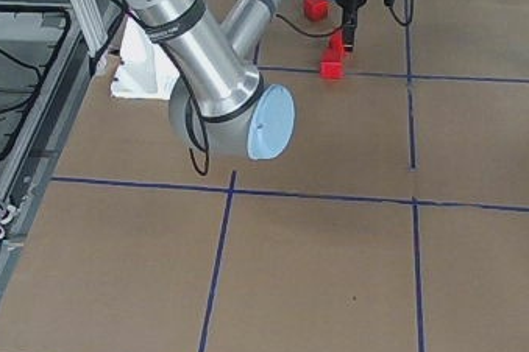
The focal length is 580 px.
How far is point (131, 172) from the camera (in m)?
1.284
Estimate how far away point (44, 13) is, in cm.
281.2
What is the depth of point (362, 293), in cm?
111.1
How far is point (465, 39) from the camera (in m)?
1.556
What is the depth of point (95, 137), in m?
1.343
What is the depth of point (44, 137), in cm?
242.6
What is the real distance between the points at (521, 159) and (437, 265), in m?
0.360
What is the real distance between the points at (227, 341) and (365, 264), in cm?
31.1
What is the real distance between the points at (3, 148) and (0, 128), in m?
0.115
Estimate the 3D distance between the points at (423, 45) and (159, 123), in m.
0.719
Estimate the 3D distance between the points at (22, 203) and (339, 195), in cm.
156.7
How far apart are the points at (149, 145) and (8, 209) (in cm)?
114.3
